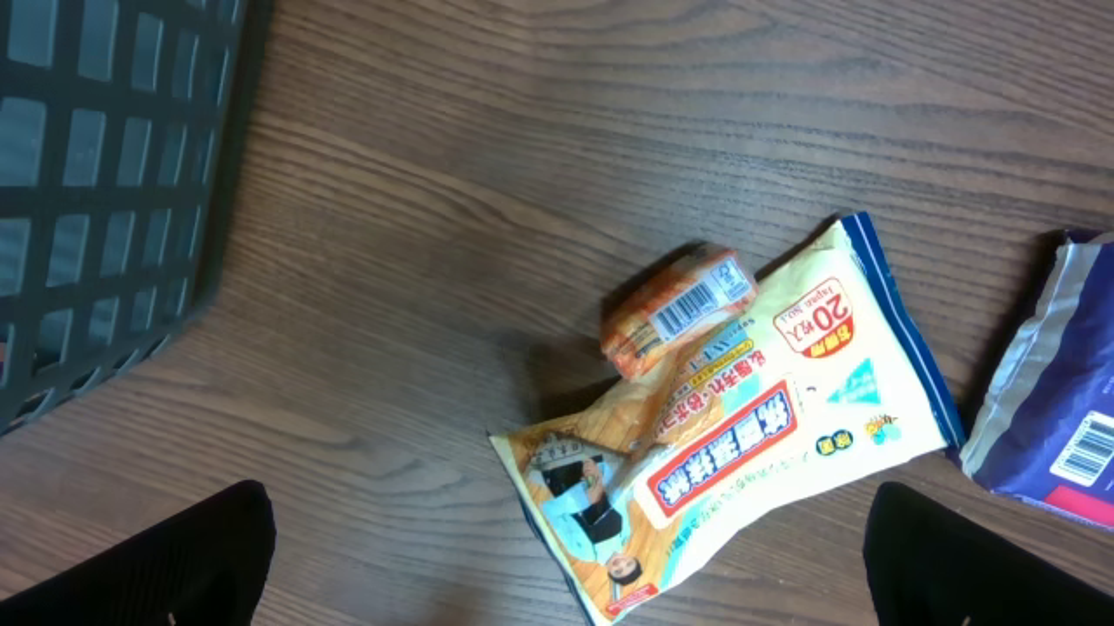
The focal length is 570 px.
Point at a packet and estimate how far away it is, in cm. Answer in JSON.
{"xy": [794, 400], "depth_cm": 28.3}
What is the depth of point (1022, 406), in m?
0.270
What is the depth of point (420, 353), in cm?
32.1
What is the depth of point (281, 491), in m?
0.344
